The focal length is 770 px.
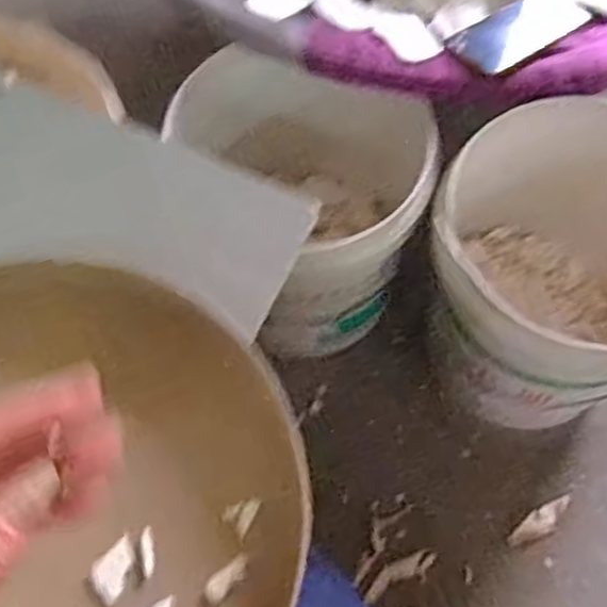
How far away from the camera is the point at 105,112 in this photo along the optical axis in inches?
23.39

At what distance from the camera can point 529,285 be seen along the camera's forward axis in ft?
3.28

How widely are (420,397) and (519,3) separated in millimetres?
493

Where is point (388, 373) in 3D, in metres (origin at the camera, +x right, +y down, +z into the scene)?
(0.110, 0.088, 1.019)

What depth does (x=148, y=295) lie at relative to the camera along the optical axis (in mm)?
498

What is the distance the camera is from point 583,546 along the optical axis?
0.95 meters

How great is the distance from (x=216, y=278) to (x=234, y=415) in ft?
0.36

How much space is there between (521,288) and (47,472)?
2.707 feet

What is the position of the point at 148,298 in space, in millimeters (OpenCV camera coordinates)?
(-100, -5, 498)

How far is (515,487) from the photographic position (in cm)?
97.3

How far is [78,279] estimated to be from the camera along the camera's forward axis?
0.50 m

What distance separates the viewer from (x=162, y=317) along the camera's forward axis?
19.60 inches

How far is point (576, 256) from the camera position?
1.04 m

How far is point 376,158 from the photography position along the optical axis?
1052 mm

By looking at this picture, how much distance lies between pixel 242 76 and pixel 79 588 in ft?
2.50

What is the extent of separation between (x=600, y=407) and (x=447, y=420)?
193mm

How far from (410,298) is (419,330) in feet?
0.14

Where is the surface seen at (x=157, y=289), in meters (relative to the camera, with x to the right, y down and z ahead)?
(-0.095, -0.011, 0.498)
